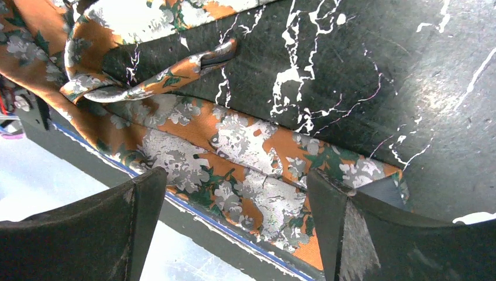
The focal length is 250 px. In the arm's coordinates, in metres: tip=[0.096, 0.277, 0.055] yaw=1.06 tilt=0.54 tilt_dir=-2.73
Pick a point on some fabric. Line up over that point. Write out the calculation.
Fabric: pixel (236, 161)
Where the gripper would land: (256, 146)
Offset right in the picture: about -0.012 m
Offset up in the picture: about -0.011 m
Picture right, in the arm's axes = (cos(yaw), sin(yaw)) = (cos(1.06), sin(1.06)) = (0.489, 0.872)
Picture up, in the arm's axes = (-sin(yaw), cos(yaw)) = (-0.872, 0.489)
Move = offset right * picture right + offset up * picture up = -0.012 * (0.489, 0.872) + (-0.011) * (-0.872, 0.489) = (0.004, -0.016) m
New position = tip + move = (0.096, 0.277) + (0.004, -0.016) = (0.100, 0.261) m
Length of the move = sqrt(0.004^2 + (-0.016)^2) = 0.016 m
Lined up before the move (within 0.02 m)? 0.016 < 0.02, so yes
